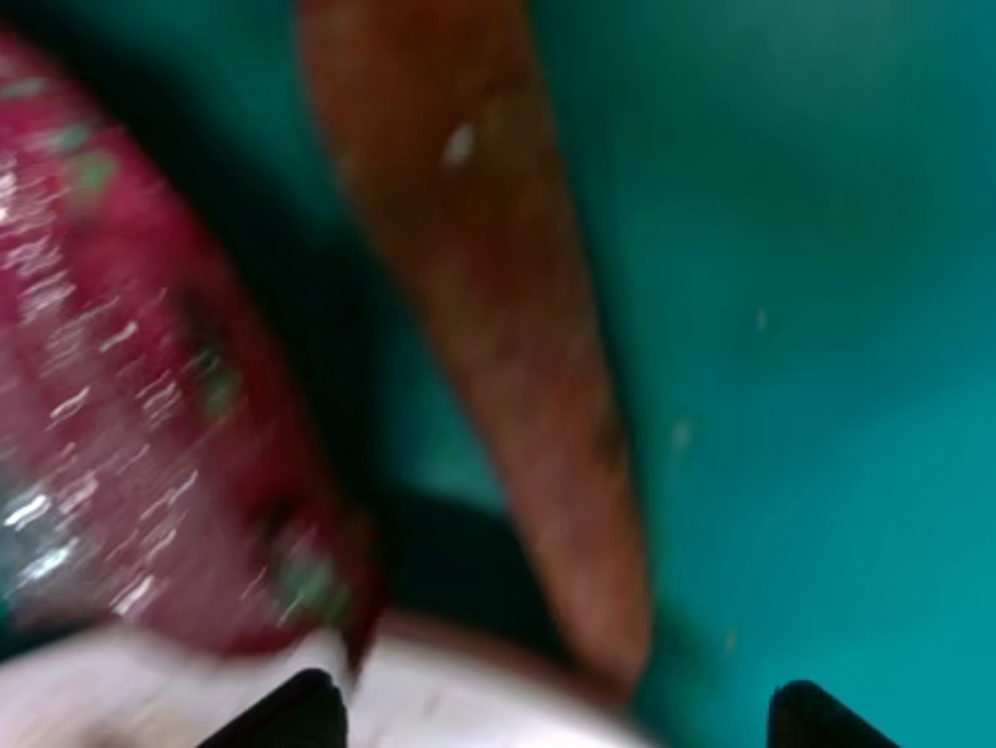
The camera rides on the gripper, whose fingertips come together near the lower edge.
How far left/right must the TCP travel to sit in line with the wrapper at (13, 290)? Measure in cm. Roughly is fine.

6 to the left

